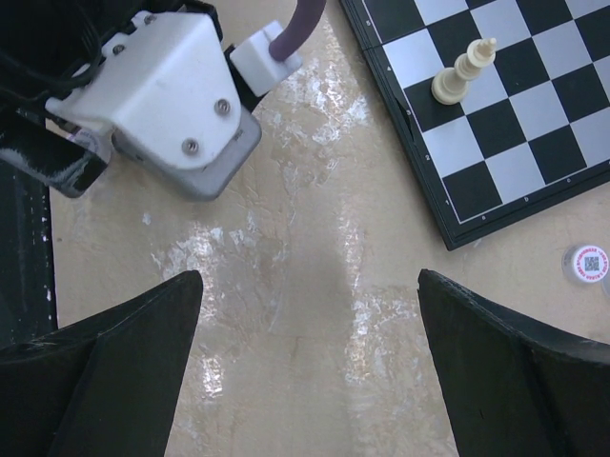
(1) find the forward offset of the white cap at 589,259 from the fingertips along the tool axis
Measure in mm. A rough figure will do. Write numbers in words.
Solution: eighty-five millimetres
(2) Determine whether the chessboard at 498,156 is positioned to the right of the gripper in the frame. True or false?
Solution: true
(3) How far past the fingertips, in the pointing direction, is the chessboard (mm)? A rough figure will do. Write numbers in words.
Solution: one hundred thirty-six millimetres
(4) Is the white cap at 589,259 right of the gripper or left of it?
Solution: right
